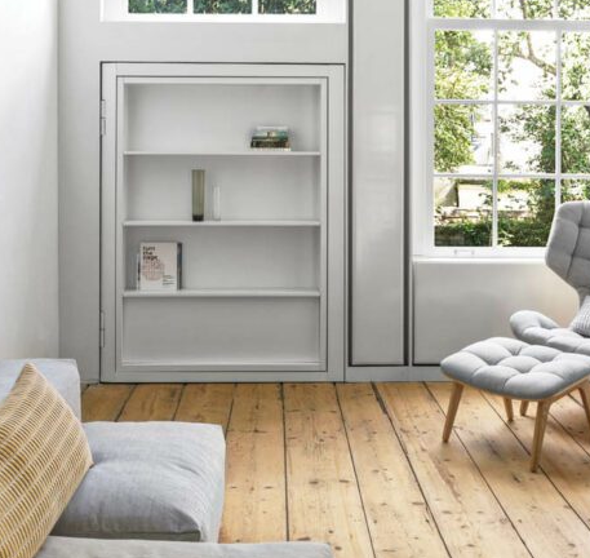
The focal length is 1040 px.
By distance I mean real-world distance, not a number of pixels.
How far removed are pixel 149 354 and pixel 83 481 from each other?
2.89 metres

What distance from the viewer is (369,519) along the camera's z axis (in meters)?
3.49

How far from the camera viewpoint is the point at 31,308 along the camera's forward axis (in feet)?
15.9

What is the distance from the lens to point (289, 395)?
5.22 metres

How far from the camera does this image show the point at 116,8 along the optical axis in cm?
548

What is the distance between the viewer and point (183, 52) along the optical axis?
5310mm

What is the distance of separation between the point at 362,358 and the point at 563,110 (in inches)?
66.6

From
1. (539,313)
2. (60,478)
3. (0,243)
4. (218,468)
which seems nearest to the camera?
(60,478)

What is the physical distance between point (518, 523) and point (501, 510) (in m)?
0.13

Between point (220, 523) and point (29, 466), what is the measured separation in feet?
2.97

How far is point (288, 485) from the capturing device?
3842 mm

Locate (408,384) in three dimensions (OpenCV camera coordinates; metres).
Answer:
(0.59, 0.53, 5.39)

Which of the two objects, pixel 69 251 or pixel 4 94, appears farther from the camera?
pixel 69 251

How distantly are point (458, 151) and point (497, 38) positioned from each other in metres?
0.64

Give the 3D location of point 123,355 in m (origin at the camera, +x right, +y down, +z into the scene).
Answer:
(-0.88, 0.38, 5.56)

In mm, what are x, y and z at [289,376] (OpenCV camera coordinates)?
(-19, 494, 5489)

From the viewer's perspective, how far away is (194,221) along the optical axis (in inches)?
211

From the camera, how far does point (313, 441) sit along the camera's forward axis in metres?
4.41

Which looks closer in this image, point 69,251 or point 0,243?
point 0,243

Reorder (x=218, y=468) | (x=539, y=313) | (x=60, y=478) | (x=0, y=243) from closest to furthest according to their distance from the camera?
(x=60, y=478)
(x=218, y=468)
(x=0, y=243)
(x=539, y=313)

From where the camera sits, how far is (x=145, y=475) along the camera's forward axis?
2.72 metres

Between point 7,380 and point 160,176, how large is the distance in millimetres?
2255

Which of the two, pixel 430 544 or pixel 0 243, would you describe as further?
pixel 0 243
